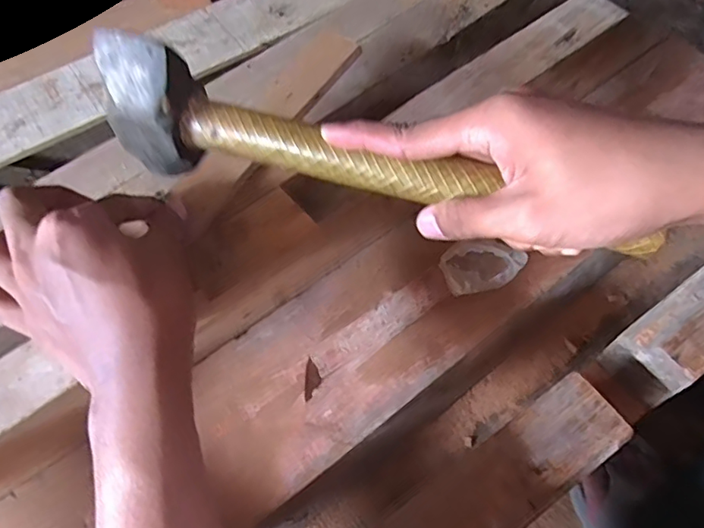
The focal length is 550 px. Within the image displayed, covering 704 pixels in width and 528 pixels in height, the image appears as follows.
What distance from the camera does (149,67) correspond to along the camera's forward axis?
0.274m

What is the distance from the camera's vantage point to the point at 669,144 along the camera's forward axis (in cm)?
22.8

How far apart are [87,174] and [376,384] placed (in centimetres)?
28.2

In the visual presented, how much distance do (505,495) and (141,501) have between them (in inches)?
7.81

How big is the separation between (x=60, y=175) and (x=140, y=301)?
217 millimetres

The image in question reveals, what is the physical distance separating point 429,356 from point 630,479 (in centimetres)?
39.9

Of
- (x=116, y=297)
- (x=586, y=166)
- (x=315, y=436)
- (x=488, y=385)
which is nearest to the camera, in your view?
(x=586, y=166)

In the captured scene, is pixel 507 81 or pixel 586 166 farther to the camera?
pixel 507 81

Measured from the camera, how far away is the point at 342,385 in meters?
0.409

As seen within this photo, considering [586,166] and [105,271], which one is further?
[105,271]

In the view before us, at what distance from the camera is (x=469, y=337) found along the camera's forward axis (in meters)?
0.414

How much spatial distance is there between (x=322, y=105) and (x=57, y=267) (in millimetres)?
272

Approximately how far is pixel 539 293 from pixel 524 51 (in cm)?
21.7

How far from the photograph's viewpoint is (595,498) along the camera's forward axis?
0.638m

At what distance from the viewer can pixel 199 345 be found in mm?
428

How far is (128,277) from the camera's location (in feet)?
0.902

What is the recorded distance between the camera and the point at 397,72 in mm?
498

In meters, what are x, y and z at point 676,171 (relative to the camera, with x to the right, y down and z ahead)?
(0.132, -0.038, 0.223)

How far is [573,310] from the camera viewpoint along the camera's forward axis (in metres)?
0.461

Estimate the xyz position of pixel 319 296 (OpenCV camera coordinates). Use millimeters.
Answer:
(-28, 28, 468)

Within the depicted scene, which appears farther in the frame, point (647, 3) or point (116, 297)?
point (647, 3)

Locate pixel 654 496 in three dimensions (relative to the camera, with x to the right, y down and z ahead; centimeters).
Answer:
(34.7, 26.7, 62.7)

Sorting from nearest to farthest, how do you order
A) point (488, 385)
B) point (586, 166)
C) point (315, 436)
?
point (586, 166) < point (315, 436) < point (488, 385)
